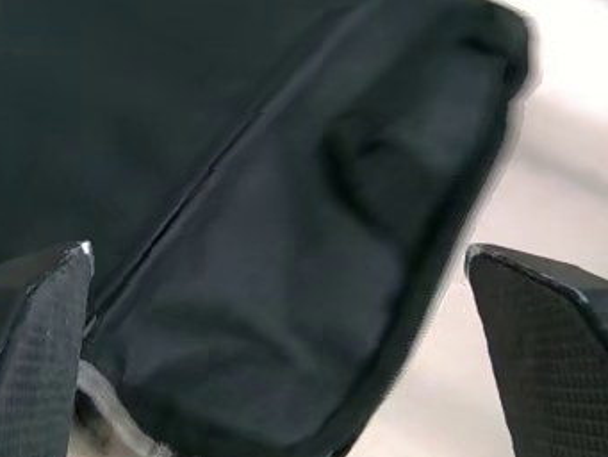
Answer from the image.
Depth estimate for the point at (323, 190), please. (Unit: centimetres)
30.2 centimetres or so.
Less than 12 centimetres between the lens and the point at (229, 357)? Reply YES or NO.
NO
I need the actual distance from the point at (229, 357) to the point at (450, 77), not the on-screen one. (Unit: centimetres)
The distance is about 20.4 centimetres.
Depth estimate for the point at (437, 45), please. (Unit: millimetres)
That's 380 millimetres.
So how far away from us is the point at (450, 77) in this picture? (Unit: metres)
Approximately 0.369 metres.
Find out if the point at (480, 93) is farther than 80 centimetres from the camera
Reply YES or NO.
NO
